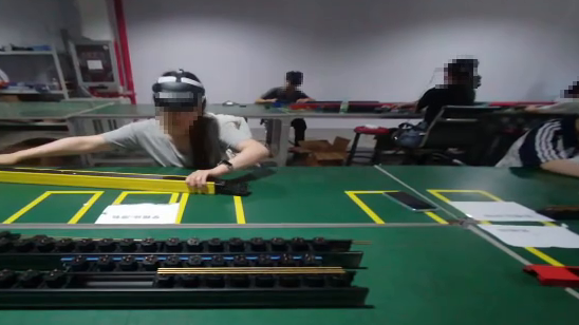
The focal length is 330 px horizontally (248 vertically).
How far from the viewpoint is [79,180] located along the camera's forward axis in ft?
3.183

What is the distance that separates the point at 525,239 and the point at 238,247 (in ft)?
2.488

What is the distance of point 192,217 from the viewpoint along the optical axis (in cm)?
91.1

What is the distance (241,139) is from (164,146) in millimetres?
331

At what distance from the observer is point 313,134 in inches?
174.70

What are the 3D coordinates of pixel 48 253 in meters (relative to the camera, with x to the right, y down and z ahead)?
(-0.490, 0.242, 0.560)

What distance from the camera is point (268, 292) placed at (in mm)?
522

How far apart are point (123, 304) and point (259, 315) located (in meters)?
0.230

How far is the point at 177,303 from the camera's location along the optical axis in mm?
478

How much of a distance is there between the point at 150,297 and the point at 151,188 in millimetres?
636

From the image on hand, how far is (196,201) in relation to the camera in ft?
3.399

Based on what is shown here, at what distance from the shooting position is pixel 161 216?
2.827 feet

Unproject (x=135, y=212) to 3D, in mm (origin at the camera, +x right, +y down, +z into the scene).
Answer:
(-446, 185, 873)

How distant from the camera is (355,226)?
0.916 meters

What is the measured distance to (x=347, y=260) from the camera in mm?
674

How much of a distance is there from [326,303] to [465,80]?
4.176m

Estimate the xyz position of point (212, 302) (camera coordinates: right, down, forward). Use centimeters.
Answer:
(-12.6, 31.0, 49.3)

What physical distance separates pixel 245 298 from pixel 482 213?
895 millimetres
